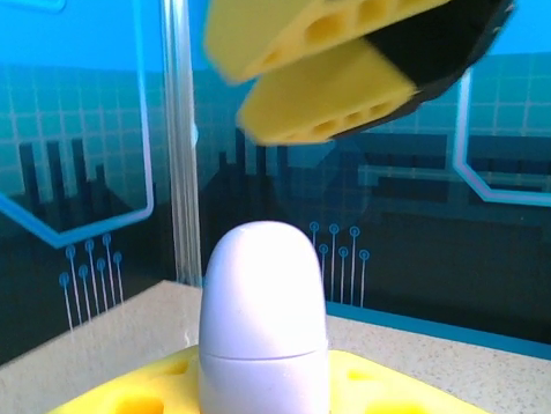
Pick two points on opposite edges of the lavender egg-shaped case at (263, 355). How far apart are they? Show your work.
True size: about 1.9 cm
Edges: (200, 355), (328, 355)
Size in the image = 328 - 200 = 128 px
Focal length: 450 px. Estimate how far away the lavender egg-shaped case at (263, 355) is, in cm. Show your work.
Depth = focal length * true size / size in the image = 450 * 1.9 / 128 = 6.7 cm
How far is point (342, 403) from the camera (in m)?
0.068
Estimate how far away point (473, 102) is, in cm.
63.5
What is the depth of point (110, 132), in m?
0.743
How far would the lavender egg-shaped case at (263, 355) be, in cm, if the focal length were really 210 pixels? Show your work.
Depth = focal length * true size / size in the image = 210 * 1.9 / 128 = 3.1 cm
